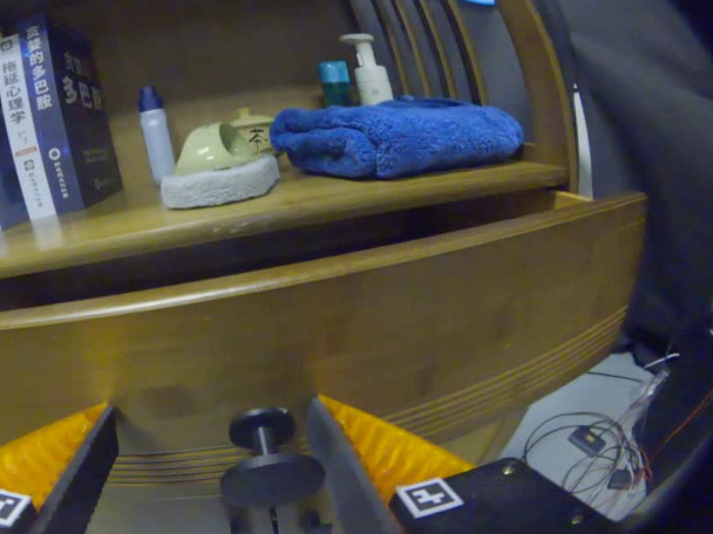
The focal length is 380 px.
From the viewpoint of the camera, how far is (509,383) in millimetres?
198

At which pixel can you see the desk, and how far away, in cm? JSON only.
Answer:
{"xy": [110, 231], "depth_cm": 18.9}

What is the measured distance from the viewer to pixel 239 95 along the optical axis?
1.529ft

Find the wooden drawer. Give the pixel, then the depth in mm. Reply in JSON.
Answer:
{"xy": [228, 342], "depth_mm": 128}

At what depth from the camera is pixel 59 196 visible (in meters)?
0.29

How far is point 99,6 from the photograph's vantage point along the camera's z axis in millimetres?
333

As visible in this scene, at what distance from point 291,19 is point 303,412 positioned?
57.2 cm

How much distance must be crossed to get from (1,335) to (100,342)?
0.04 m

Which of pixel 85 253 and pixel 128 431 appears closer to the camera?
pixel 128 431

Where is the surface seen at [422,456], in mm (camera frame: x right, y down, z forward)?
(26, 64, 103)

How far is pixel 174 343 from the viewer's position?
0.394 feet

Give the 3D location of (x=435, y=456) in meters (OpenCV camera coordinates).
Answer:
(0.030, 0.063, 0.103)

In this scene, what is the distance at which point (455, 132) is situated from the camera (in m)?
0.25

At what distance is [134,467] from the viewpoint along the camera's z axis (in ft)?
0.42

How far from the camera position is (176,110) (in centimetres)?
44.0

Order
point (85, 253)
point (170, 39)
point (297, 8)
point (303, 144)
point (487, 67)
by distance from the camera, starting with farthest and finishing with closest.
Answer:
point (297, 8), point (170, 39), point (487, 67), point (303, 144), point (85, 253)

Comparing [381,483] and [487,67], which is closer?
[381,483]

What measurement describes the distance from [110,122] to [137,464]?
0.49 metres

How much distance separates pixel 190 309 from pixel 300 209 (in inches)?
4.07

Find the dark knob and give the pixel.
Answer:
[265, 459]
